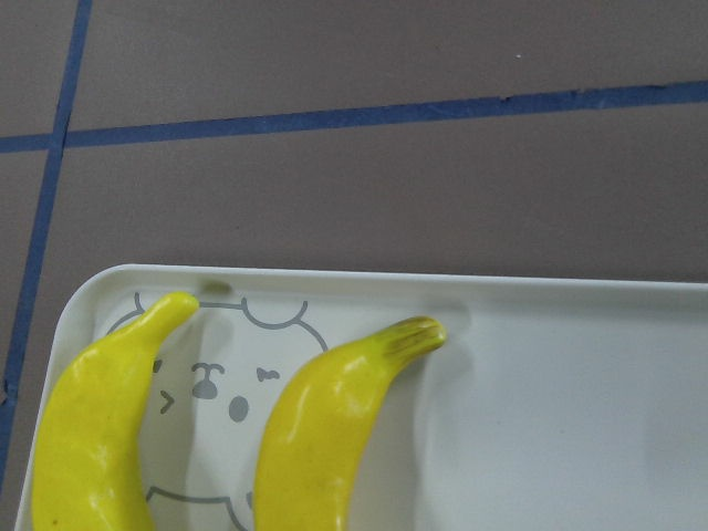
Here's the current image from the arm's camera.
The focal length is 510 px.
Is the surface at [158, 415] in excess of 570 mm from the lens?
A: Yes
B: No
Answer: B: No
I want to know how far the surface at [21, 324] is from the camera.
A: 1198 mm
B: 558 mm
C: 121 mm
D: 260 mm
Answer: D: 260 mm
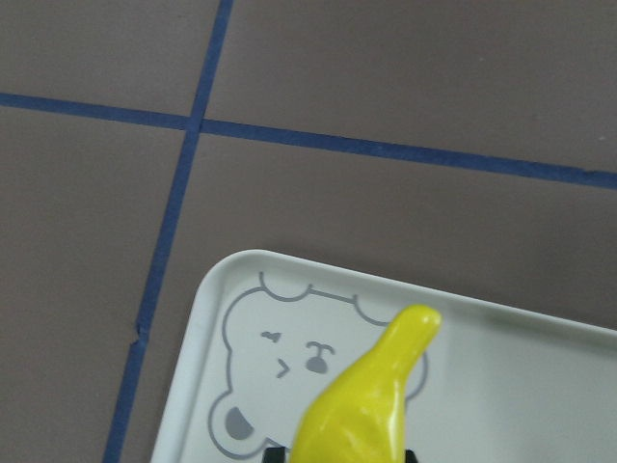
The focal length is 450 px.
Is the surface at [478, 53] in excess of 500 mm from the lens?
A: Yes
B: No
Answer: B: No
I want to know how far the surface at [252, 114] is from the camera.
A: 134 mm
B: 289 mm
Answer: B: 289 mm
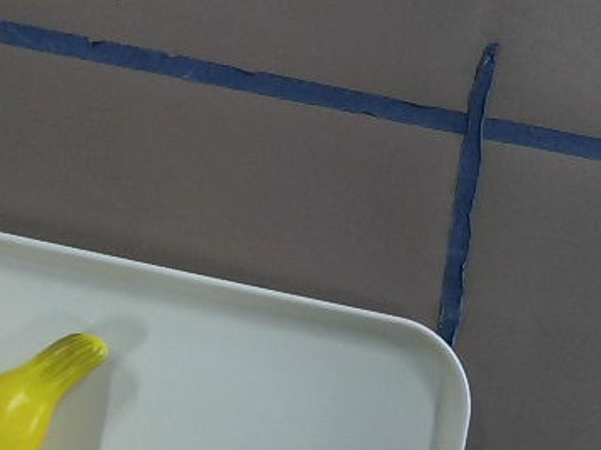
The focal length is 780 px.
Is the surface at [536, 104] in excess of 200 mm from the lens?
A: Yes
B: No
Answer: A: Yes
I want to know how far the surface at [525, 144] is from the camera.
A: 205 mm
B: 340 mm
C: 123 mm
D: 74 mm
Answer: B: 340 mm
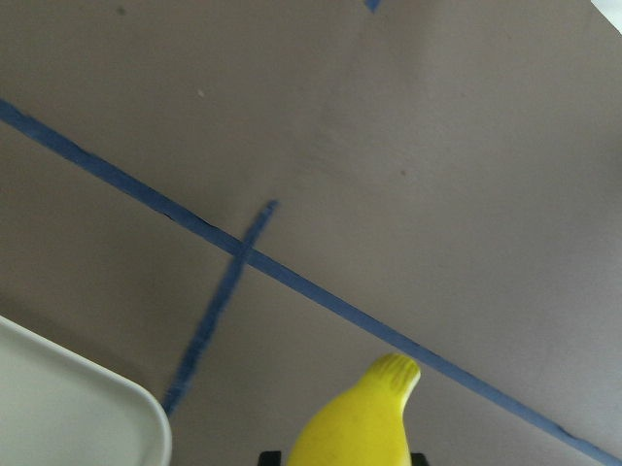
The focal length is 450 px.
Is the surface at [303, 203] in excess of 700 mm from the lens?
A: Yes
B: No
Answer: B: No
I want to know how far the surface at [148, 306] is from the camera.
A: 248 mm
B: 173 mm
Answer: A: 248 mm
